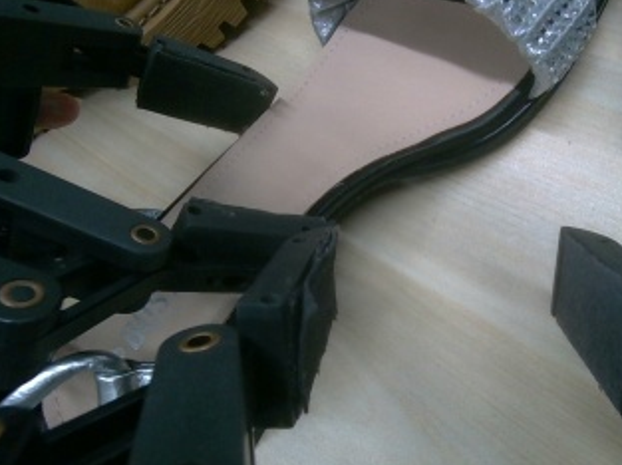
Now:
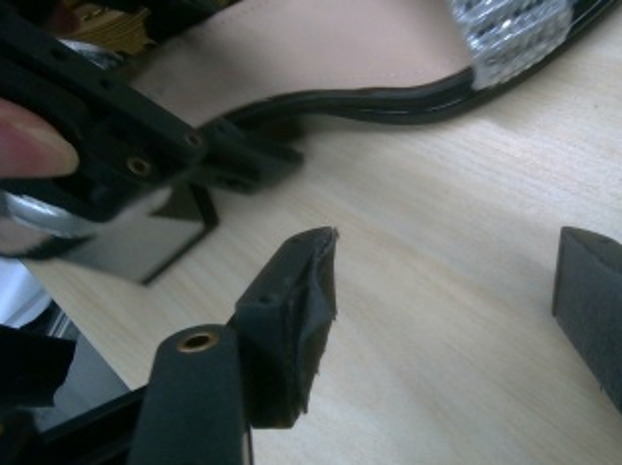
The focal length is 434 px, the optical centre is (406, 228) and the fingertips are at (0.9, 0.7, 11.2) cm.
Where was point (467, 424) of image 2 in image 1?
[457, 438]
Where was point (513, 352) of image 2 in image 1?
[500, 370]
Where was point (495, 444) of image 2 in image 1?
[482, 456]
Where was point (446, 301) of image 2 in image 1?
[436, 322]
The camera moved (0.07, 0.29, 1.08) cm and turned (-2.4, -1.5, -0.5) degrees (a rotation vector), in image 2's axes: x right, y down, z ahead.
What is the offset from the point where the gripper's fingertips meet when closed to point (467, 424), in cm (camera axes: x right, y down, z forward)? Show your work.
Same point in image 1: (457, 438)
Lens distortion: small
Without the rotation = (457, 438) rotated by (2.4, 1.5, 0.5) degrees = (466, 417)
Disparity in y = 417 - 424 = -7 px, too small to triangulate
Depth ≈ 12.5 cm
Right of the camera = (x - centre x) × depth / focal length = (467 - 406) × 12.5 / 434 = 1.8 cm
Down from the camera = (y - centre y) × depth / focal length = (424 - 228) × 12.5 / 434 = 5.6 cm
From the fingertips = (right, down, depth) - fingertips = (1.8, 5.6, 12.5) - (0.9, 0.7, 11.2) = (0.9, 4.9, 1.3) cm
Would the fingertips close on that exact spot? no
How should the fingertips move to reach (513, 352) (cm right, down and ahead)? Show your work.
Same point in image 1: (500, 370)
Lens distortion: small
Without the rotation = (500, 370) rotated by (2.4, 1.5, 0.5) degrees = (510, 352)
Disparity in x = 510 - 513 = -3 px, too small to triangulate
Depth ≈ 12.5 cm
Right of the camera = (x - centre x) × depth / focal length = (513 - 406) × 12.5 / 434 = 3.1 cm
Down from the camera = (y - centre y) × depth / focal length = (352 - 228) × 12.5 / 434 = 3.6 cm
From the fingertips = (right, down, depth) - fingertips = (3.1, 3.6, 12.5) - (0.9, 0.7, 11.2) = (2.2, 2.9, 1.3) cm
Would the fingertips close on that exact spot? no
